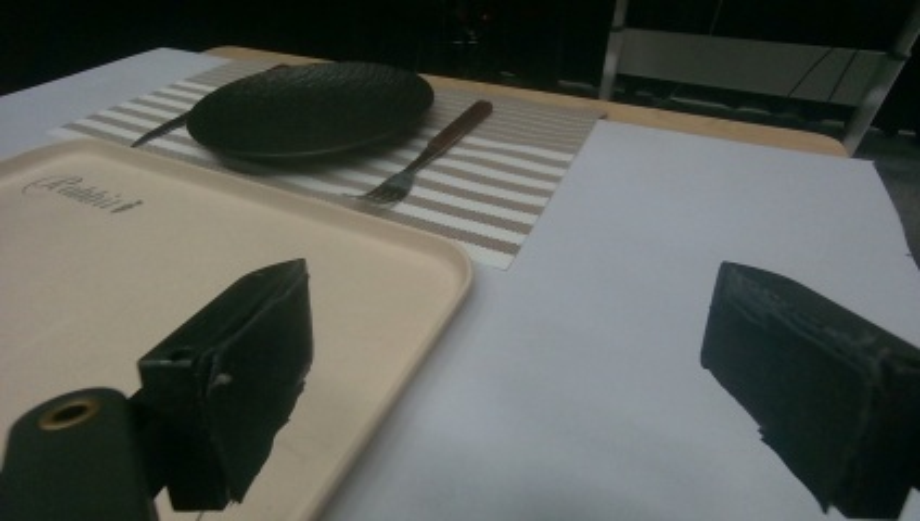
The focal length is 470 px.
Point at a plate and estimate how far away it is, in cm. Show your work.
Position in the image: (302, 111)
Edge pixels: (187, 124), (432, 96)
Apparent span = √((432 - 187)² + (124 - 96)²) = 247 px
Real span ≈ 20.5 cm
Depth = focal length × real span / apparent span = 470 × 20.5 / 247 = 39.0 cm
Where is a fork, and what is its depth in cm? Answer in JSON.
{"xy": [393, 189], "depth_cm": 33.3}
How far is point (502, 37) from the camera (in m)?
1.934
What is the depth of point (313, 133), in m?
0.395
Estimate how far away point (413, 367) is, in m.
0.204
